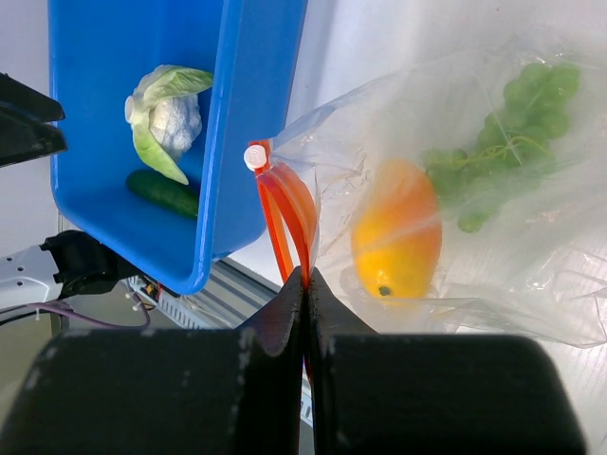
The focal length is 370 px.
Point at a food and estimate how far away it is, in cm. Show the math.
Position in the image: (161, 109)
Endpoints: (150, 167), (175, 66)
Apparent size = sqrt((175 - 150)**2 + (167 - 66)**2) = 104 px
True size ~ 12.1 cm
Depth = focal length * true size / apparent size = 370 * 12.1 / 104 = 43.0 cm
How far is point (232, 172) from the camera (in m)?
0.35
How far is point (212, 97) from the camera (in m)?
0.30
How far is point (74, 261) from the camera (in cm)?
48.9
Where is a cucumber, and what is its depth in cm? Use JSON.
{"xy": [169, 194], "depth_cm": 49.4}
